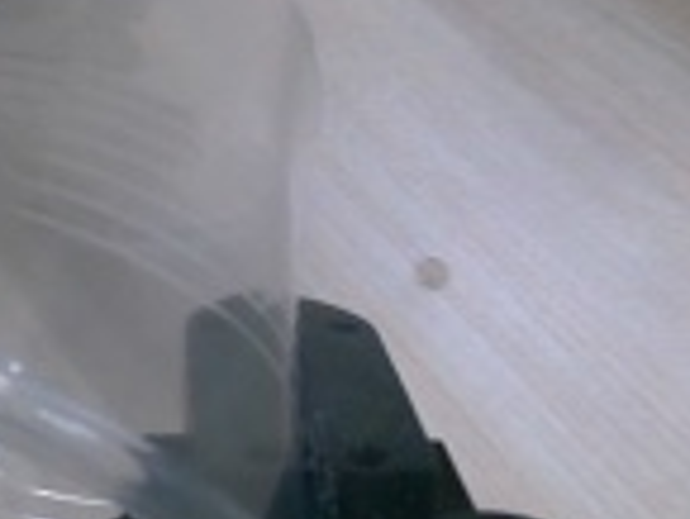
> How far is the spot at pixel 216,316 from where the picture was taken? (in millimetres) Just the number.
87
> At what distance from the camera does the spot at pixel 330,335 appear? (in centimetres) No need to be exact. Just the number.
11
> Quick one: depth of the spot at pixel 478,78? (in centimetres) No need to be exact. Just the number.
21
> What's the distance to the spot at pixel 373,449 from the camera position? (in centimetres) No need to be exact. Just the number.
8
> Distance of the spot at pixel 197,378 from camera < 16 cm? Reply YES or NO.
YES
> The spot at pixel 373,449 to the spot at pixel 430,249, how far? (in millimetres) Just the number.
119
